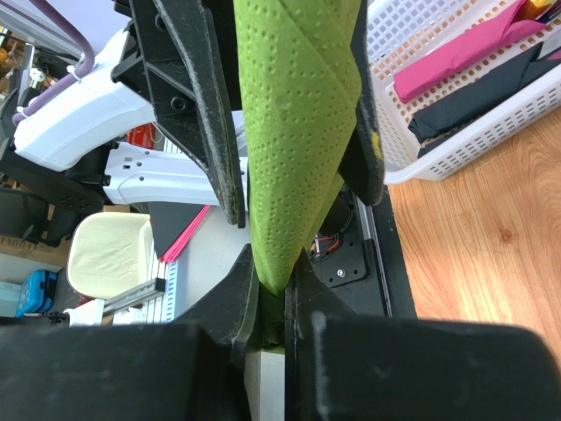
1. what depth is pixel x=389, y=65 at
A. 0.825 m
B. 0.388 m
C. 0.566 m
C
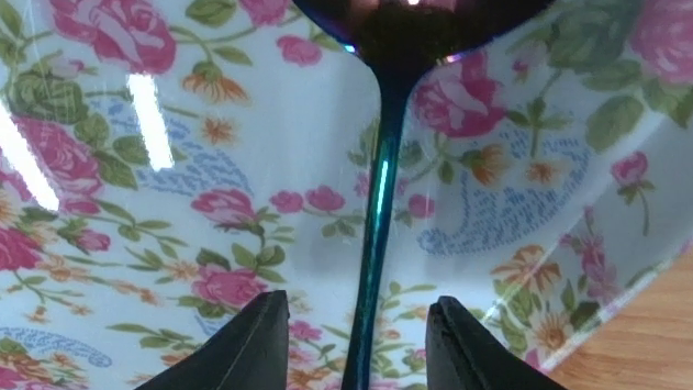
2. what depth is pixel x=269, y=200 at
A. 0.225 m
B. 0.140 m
B
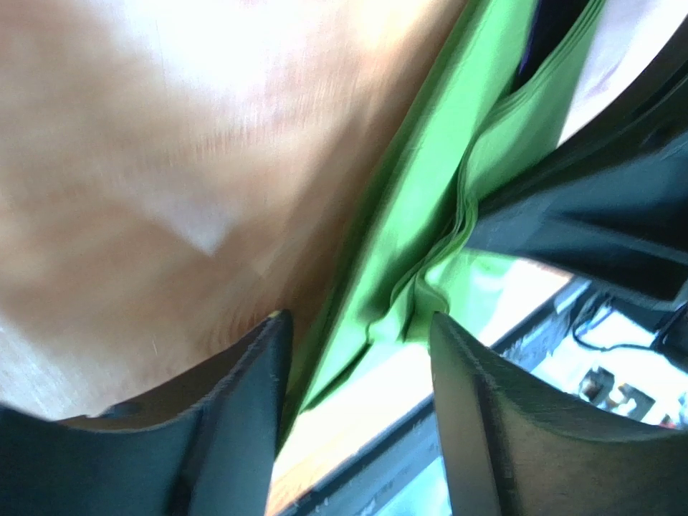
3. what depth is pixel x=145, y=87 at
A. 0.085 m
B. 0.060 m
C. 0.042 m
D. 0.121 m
A
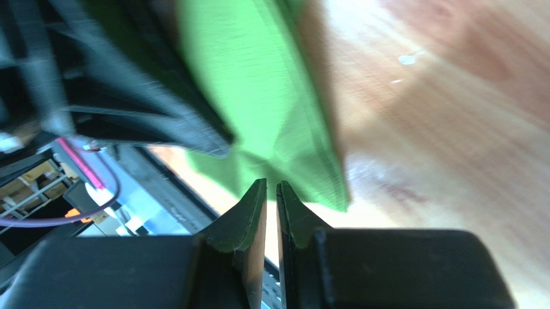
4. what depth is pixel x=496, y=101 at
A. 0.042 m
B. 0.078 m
B
